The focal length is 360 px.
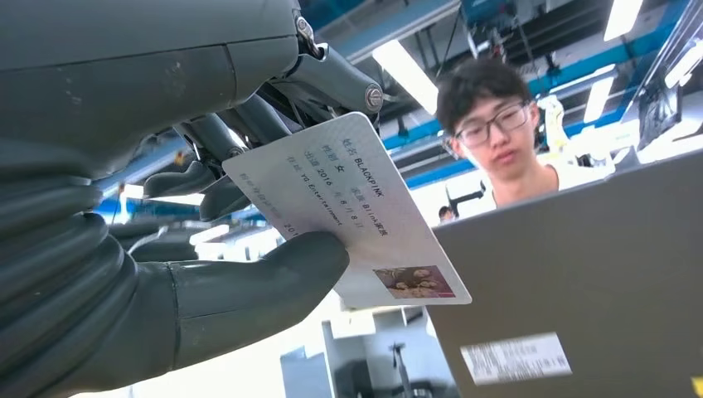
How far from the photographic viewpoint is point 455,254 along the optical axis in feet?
0.793

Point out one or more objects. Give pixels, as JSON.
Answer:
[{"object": "ID card", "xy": [347, 207]}]
